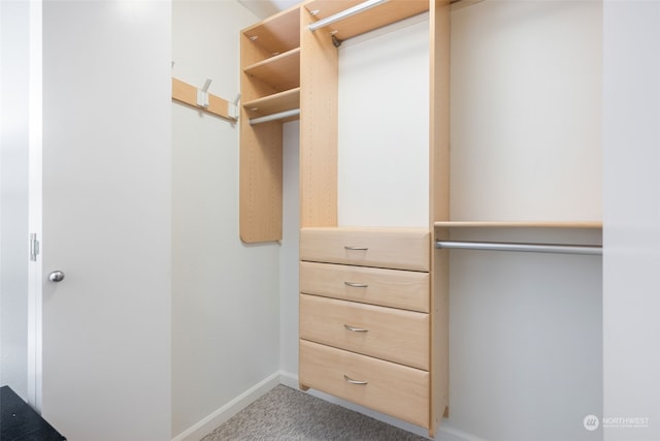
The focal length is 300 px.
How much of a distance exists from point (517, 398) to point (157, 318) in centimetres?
160

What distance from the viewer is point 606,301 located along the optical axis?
0.40 metres

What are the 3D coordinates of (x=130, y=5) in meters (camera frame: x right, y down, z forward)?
(-0.68, -0.73, 1.02)

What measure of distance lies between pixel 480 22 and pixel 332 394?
1.90 meters

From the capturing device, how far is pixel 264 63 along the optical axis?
1.75 meters

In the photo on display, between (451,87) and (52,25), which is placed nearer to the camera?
(52,25)

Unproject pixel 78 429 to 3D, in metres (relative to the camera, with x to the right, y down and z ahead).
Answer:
(-0.75, 0.62, 0.89)

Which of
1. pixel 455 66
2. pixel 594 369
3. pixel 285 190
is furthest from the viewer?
pixel 285 190

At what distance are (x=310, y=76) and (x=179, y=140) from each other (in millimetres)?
755

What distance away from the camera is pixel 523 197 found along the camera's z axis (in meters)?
1.35

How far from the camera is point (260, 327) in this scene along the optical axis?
6.65 feet

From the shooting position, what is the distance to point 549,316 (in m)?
1.32

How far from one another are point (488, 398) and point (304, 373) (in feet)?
2.94

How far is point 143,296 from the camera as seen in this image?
3.47 ft

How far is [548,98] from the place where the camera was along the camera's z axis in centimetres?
130

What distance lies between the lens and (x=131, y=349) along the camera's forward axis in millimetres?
1021

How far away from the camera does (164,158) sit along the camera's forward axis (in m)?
1.13

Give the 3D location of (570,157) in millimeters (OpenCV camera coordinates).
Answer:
(1012, -264, 1259)

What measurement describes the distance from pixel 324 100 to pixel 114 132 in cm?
105

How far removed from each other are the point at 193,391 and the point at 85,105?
4.73 feet

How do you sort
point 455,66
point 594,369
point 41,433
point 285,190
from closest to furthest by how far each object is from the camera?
point 41,433 < point 594,369 < point 455,66 < point 285,190

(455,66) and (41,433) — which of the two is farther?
(455,66)

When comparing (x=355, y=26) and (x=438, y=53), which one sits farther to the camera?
(x=355, y=26)
